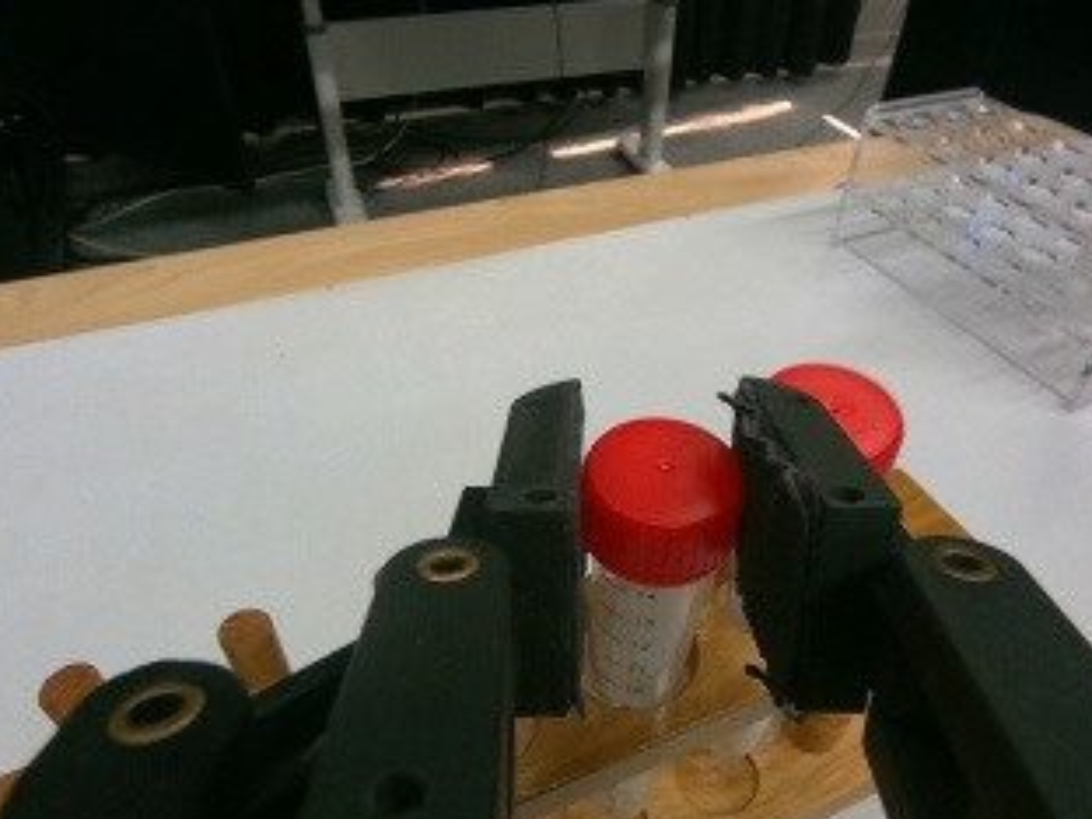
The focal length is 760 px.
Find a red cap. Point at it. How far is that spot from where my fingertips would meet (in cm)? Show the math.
Where the fingertips would meet: pixel (653, 472), depth ~ 11.4 cm
Red cap: pixel (663, 477), depth ~ 9.0 cm
Ahead = object depth - fingertip depth = 9.0 - 11.4 = -2.4 cm
Right of the fingertips ~ -0.1 cm
Down from the fingertips ~ -0.1 cm
Straight-line distance = sqrt(ahead**2 + right**2 + down**2) = sqrt((-2.4)**2 + (-0.1)**2 + (-0.1)**2) = 2.4 cm
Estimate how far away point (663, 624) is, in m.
0.096
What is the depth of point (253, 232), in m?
1.638
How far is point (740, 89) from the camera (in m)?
2.339
